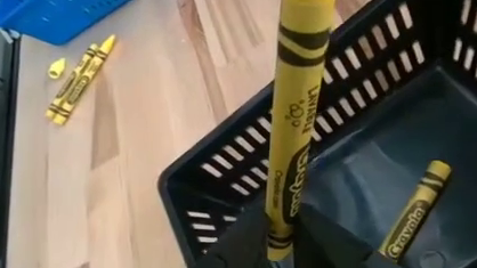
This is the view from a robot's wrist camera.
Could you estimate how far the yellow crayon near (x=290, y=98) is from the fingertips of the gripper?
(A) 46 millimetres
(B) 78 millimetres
A

